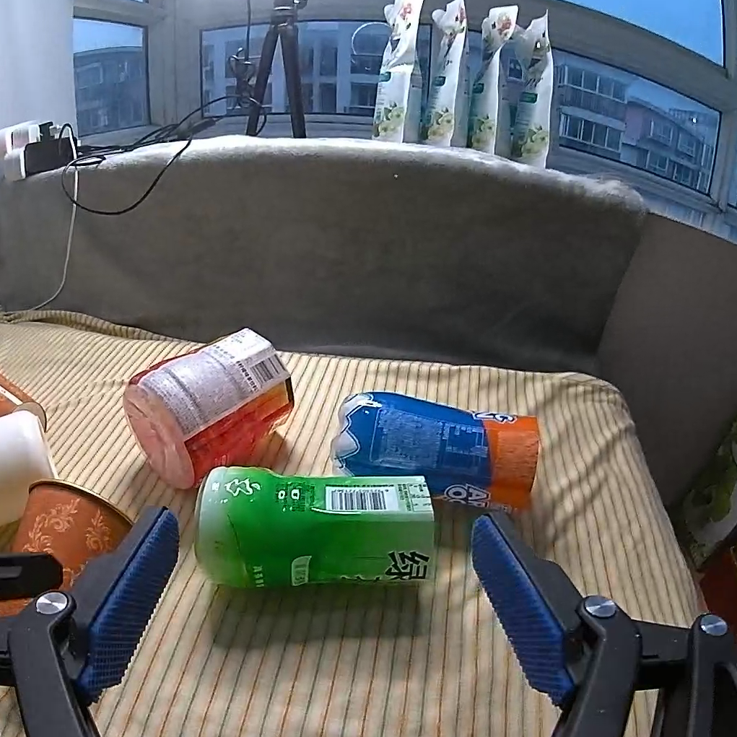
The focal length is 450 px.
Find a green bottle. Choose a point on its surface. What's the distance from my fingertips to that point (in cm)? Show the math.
Where the fingertips would meet: pixel (325, 518), depth ≈ 12.9 cm
Green bottle: pixel (268, 528), depth ≈ 19.8 cm
Ahead = object depth − fingertip depth = 19.8 − 12.9 = 6.9 cm
Right of the fingertips ≈ -2.6 cm
Down from the fingertips ≈ 2.4 cm
Total distance = √(ahead² + right² + down²) = √(6.9² + (-2.6)² + 2.4²) = 7.8 cm
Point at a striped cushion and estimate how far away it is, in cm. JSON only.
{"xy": [337, 730], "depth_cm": 16.2}
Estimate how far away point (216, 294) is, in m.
0.46
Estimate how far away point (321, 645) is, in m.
0.20
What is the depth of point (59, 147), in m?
0.42
